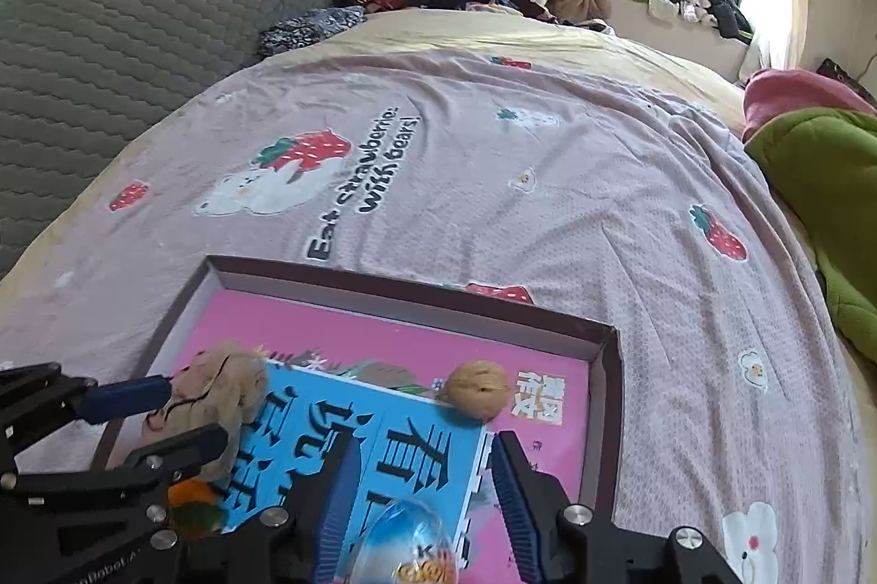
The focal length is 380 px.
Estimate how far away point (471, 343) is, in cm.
24.0
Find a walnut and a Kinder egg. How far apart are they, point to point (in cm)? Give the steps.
Walnut: pixel (476, 388), depth ≈ 19.7 cm
Kinder egg: pixel (404, 575), depth ≈ 12.9 cm
Gap across the image ≈ 7.5 cm
Depth gap = 19.7 - 12.9 = 6.8 cm
Total distance = √(gap across the image² + depth gap²) = √(7.5² + 6.8²) = 10.1 cm
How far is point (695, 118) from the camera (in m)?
0.41
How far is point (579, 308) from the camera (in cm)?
25.7
